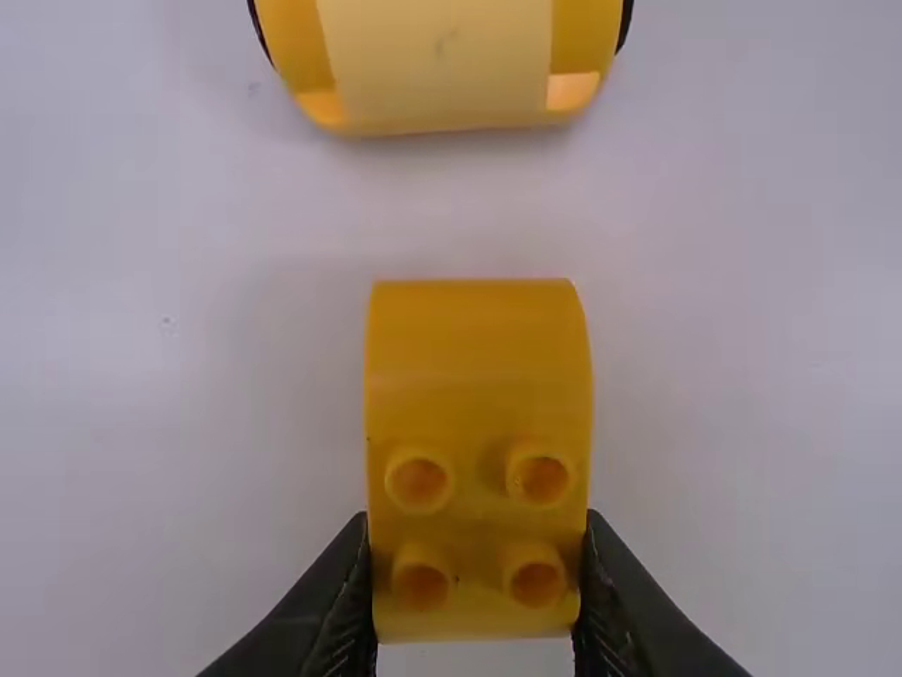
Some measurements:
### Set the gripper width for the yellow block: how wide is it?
3.1 cm

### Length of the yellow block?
Around 5.4 cm, longest side.

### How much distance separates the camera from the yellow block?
About 7.4 cm.

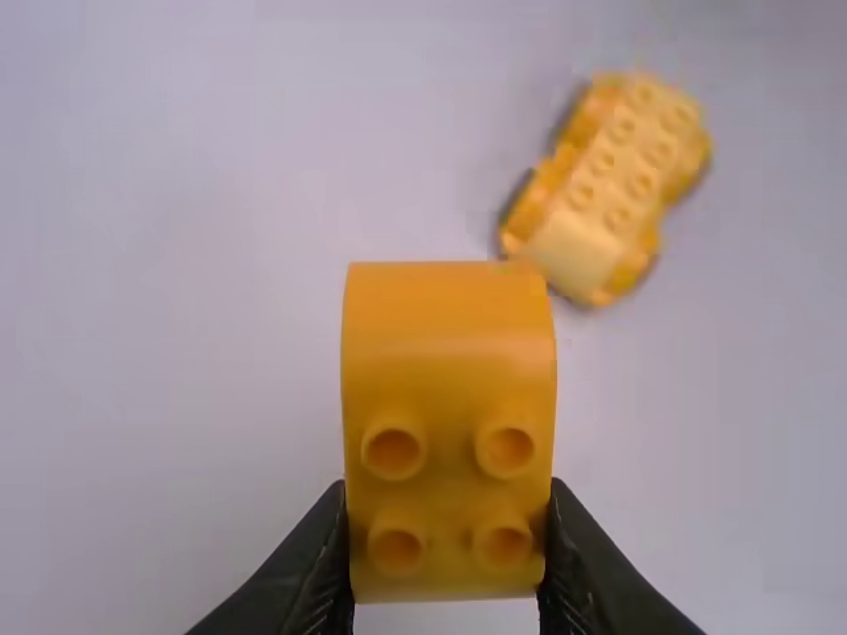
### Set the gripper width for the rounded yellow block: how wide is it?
3.1 cm

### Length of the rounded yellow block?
Around 5.4 cm, longest side.

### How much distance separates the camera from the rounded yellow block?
About 7.5 cm.

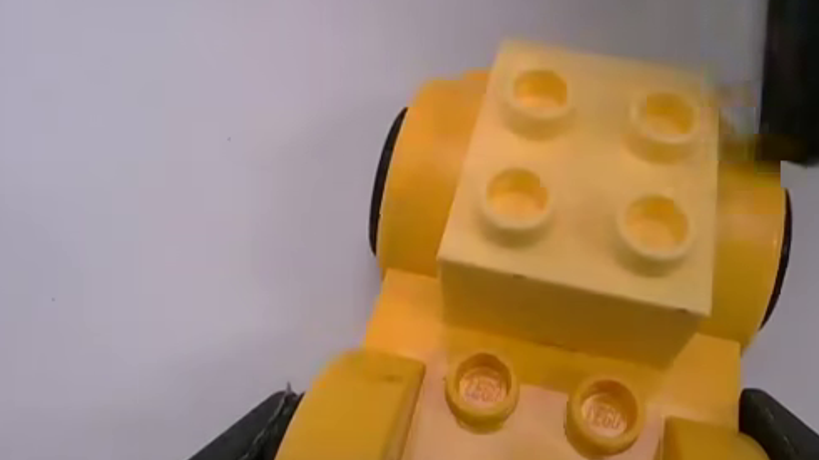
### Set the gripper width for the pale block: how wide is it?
2.9 cm

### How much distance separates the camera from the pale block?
About 7.6 cm.

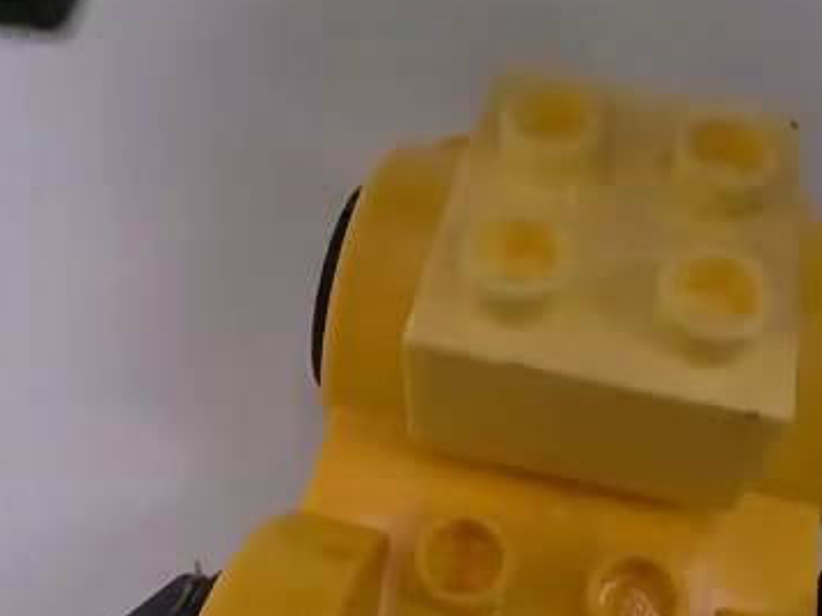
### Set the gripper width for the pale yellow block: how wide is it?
3.1 cm

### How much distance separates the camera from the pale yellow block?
About 7.4 cm.

